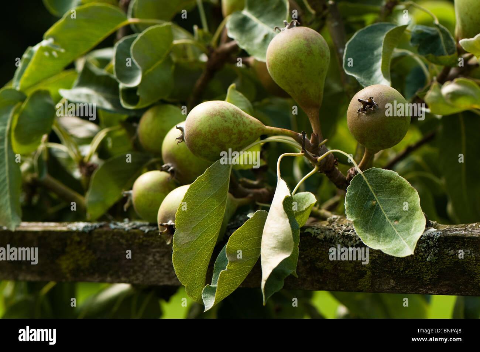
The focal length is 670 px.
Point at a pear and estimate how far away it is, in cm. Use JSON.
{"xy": [300, 65], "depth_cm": 35.4}
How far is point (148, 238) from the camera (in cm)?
41.1
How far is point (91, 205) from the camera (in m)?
0.47
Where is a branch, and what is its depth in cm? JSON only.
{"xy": [211, 70], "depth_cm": 49.1}
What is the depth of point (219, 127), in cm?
34.1
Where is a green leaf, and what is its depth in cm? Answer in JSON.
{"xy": [199, 227], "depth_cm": 35.0}
